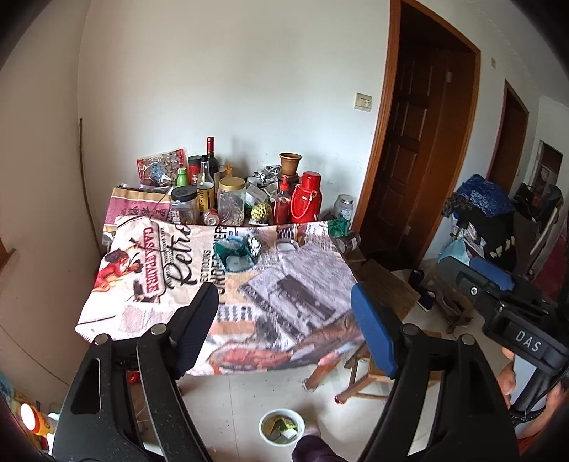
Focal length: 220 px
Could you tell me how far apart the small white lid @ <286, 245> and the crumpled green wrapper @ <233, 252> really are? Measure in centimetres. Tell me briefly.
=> Approximately 18.2 cm.
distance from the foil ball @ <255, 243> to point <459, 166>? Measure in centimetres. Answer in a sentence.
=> They're about 152.6 cm apart.
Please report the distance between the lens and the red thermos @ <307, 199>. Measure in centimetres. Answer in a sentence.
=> I'd say 71.5 cm.
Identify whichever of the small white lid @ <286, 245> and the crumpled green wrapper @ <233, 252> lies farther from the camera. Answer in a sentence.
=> The small white lid is more distant.
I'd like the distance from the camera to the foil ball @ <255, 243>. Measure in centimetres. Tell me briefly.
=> Roughly 60.9 cm.
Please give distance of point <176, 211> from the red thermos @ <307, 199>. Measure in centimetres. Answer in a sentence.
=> I'd say 42.3 cm.
